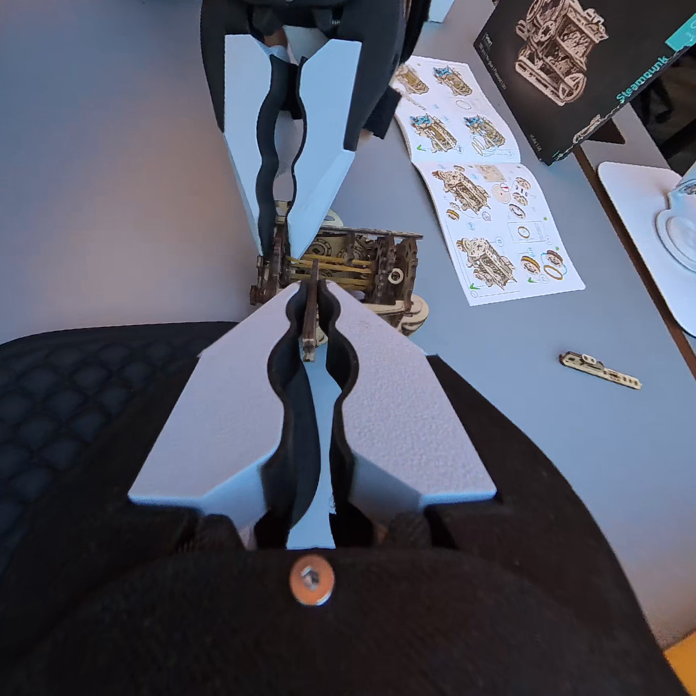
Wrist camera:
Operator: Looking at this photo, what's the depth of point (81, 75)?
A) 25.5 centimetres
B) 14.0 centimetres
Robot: A
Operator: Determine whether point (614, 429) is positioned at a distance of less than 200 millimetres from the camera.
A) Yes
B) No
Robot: B
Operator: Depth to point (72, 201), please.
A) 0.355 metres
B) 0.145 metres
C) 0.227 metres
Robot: C
